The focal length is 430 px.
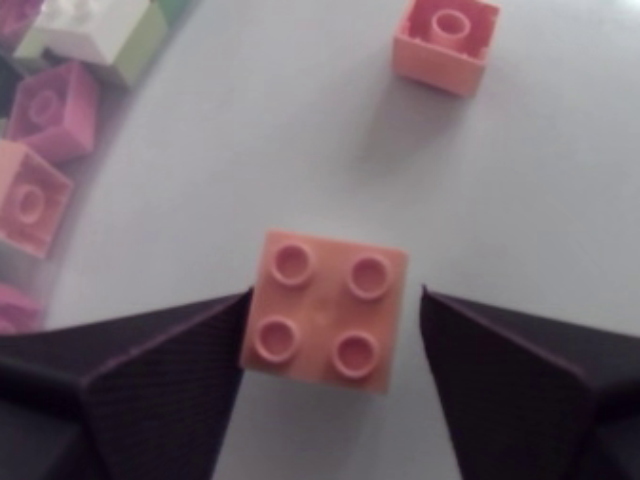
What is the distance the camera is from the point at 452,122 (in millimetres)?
140

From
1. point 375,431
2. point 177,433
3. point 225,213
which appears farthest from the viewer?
point 225,213

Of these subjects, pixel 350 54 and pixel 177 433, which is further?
pixel 350 54

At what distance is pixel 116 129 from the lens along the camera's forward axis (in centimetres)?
15.2

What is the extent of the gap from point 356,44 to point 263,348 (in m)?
0.121

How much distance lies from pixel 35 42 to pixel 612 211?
8.81 inches

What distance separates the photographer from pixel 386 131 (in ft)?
0.463

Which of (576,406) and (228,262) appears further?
(228,262)

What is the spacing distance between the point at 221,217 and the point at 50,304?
0.074m

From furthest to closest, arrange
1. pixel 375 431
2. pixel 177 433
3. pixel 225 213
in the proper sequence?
1. pixel 225 213
2. pixel 375 431
3. pixel 177 433

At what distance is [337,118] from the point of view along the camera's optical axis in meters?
0.145

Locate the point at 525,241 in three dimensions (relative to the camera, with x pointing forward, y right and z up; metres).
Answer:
(0.126, 0.065, -0.002)

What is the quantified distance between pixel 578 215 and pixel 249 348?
11.2 centimetres

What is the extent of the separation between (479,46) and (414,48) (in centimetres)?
2.3

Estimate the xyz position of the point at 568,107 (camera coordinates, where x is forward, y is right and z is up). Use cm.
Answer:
(13.7, 9.4, 4.8)

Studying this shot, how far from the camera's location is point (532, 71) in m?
0.143

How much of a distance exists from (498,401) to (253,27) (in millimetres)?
160

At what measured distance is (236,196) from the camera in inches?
5.51

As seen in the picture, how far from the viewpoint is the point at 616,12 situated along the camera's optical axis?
14.8 cm

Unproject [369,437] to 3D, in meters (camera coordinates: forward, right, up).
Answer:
(0.116, 0.014, -0.058)

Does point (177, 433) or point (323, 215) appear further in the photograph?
point (323, 215)

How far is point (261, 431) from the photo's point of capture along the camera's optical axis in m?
0.119

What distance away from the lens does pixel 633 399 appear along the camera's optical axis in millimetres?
38
